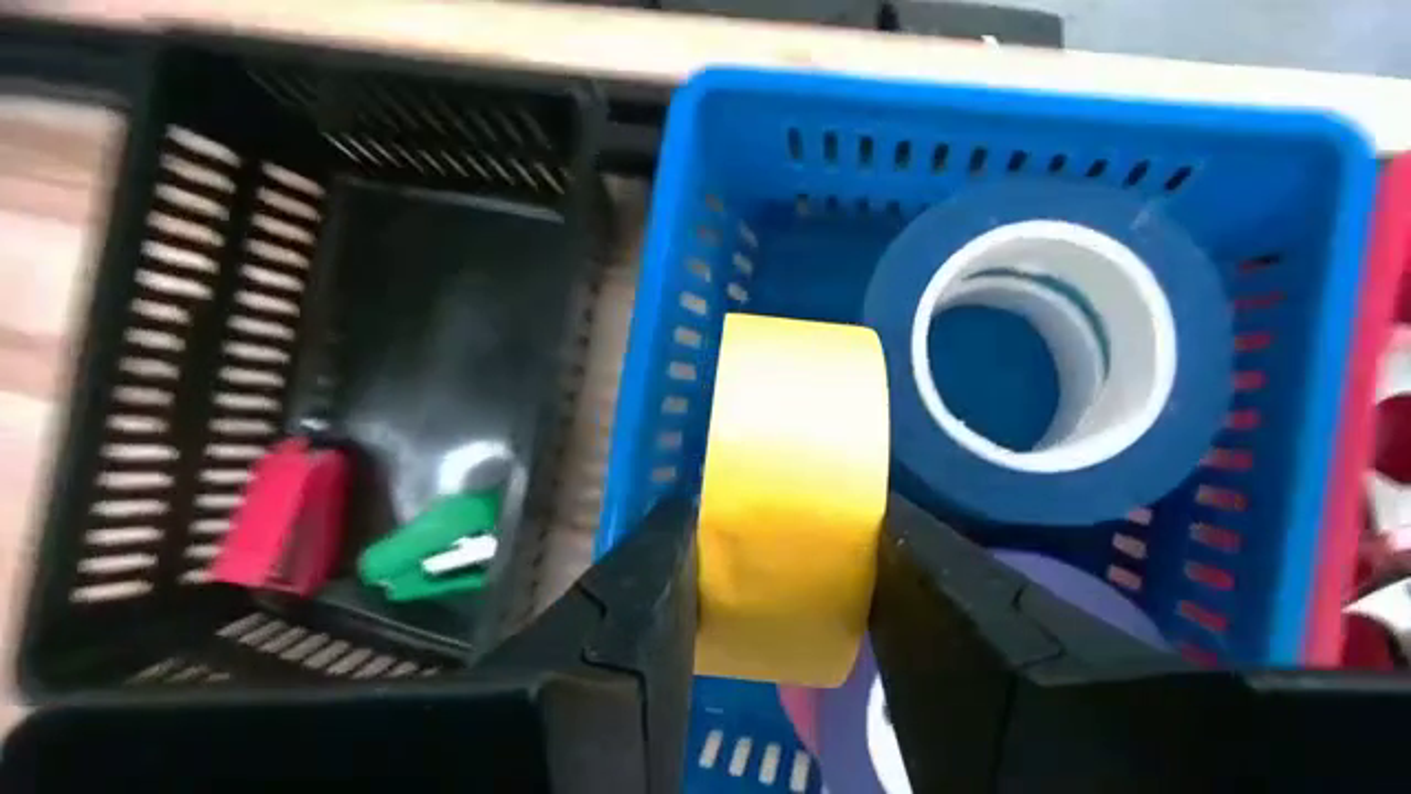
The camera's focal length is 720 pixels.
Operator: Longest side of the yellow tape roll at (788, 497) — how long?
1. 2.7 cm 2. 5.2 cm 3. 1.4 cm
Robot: 2. 5.2 cm
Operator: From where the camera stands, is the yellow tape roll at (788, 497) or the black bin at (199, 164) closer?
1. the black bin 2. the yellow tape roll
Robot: 2. the yellow tape roll
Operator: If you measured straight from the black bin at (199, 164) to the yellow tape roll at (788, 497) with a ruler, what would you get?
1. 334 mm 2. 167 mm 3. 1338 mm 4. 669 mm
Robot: 2. 167 mm
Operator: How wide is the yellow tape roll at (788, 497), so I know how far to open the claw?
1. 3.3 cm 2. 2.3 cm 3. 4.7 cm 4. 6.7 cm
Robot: 2. 2.3 cm
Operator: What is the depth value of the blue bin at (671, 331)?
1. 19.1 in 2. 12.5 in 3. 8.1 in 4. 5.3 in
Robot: 4. 5.3 in
